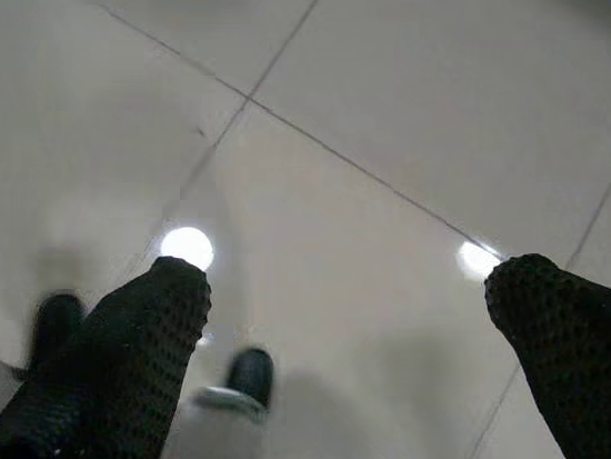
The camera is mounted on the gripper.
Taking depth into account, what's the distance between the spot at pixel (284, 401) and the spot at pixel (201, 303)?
That's roughly 55.7 cm.
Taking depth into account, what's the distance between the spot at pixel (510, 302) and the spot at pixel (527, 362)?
That's roughly 1.3 cm.
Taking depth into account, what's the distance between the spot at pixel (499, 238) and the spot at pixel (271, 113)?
That's roughly 38.2 cm.
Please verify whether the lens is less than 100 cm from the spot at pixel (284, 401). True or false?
True.
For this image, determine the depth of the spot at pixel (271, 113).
Estimated at 65.7 cm.
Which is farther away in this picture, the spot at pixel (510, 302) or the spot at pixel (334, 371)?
The farther one is the spot at pixel (334, 371).
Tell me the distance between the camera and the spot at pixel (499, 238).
Close to 65.5 cm.
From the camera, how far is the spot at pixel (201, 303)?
It's roughly 9.8 cm from the lens.
